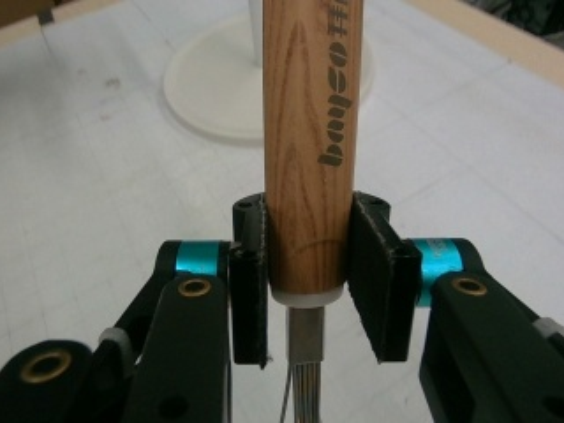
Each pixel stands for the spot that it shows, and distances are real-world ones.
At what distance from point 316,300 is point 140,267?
204mm

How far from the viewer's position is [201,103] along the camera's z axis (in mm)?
354

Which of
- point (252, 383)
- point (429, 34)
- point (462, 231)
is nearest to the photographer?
point (252, 383)

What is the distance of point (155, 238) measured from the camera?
280mm

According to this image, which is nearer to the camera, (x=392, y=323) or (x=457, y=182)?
(x=392, y=323)

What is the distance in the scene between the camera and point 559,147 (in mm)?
306

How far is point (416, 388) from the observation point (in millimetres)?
216

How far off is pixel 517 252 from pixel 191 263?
0.816 ft

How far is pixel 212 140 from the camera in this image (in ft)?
1.103

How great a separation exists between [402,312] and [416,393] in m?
0.168

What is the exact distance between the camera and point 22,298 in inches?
10.24

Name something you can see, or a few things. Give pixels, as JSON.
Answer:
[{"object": "wooden handle", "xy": [311, 133]}]

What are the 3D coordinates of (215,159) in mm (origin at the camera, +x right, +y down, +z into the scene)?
(-56, -44, 323)

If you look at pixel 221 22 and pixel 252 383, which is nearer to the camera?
pixel 252 383

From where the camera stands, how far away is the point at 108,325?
242 mm

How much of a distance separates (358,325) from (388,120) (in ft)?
0.599

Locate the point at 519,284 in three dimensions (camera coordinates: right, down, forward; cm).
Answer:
(14.9, 4.6, 24.6)

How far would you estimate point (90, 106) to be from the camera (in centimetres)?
38.4
